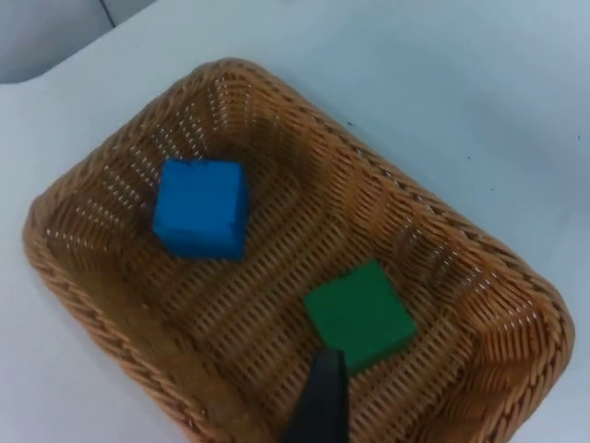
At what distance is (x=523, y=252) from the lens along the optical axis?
1.285 ft

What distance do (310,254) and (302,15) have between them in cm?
22.2

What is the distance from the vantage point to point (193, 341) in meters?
0.372

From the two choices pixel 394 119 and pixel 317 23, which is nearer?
pixel 394 119

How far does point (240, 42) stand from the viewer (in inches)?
18.78

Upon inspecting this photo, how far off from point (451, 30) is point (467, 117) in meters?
0.084

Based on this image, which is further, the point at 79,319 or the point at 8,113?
the point at 8,113

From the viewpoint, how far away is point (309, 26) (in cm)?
48.0

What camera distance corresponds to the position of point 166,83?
46.5cm

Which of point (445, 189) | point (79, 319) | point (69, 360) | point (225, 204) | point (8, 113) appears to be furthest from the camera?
point (8, 113)

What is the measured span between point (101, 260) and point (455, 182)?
25.6 centimetres

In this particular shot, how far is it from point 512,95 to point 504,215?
10.3 cm

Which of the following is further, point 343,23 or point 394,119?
point 343,23

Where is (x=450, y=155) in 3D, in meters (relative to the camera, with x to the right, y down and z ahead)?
(0.113, -0.057, 0.424)

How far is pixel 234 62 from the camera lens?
0.385 metres

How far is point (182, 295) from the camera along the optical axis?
1.256 ft

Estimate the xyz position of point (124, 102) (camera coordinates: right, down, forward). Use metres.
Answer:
(-0.140, -0.104, 0.459)

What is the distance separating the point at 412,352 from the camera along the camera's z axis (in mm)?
359

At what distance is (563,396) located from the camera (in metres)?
0.354

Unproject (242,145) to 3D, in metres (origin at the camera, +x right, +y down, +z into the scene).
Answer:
(-0.042, -0.065, 0.422)

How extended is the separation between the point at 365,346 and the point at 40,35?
384 mm

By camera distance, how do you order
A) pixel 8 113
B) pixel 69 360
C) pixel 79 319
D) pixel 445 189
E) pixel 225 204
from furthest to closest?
pixel 8 113 > pixel 445 189 > pixel 69 360 > pixel 225 204 > pixel 79 319

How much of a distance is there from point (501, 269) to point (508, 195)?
0.348 feet
